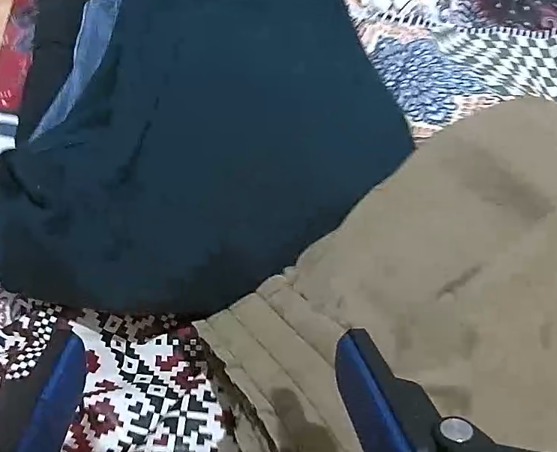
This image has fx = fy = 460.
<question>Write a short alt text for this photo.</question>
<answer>Gripper above clothes on patterned fabric</answer>
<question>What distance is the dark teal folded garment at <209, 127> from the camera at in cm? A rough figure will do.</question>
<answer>approx. 26 centimeters</answer>
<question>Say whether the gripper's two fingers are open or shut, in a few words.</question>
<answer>Open, spread apart</answer>
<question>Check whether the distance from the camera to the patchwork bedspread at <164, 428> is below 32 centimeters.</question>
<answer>yes</answer>
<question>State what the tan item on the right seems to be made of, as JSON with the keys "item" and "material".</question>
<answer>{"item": "tan item on the right", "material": "fabric"}</answer>
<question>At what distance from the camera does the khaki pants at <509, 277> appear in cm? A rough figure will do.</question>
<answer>approx. 19 centimeters</answer>
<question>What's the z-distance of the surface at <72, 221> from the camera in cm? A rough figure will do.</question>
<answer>approx. 20 centimeters</answer>
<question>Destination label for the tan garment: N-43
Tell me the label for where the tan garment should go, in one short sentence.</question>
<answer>The tan garment should go to N-43.</answer>
